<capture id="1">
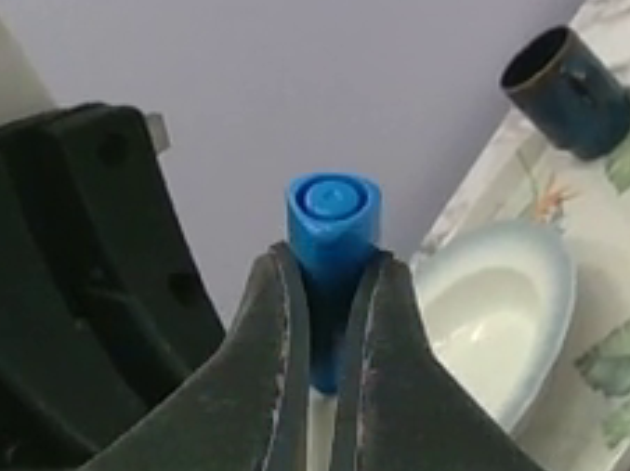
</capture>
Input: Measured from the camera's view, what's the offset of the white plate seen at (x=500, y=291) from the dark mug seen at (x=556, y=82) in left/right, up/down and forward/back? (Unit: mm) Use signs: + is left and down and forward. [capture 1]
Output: (41, 133, -40)
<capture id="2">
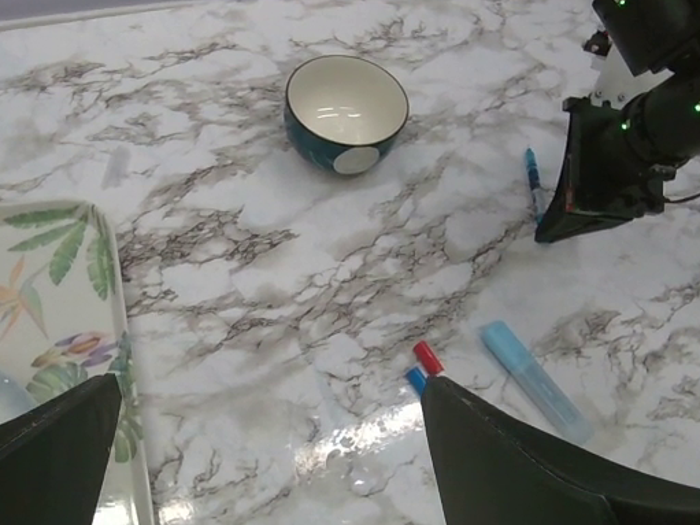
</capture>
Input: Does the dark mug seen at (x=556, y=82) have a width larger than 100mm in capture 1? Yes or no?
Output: no
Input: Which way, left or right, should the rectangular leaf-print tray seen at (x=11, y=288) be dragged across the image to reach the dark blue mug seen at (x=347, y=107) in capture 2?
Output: right
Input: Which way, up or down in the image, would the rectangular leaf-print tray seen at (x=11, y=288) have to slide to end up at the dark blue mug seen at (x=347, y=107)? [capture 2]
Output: up
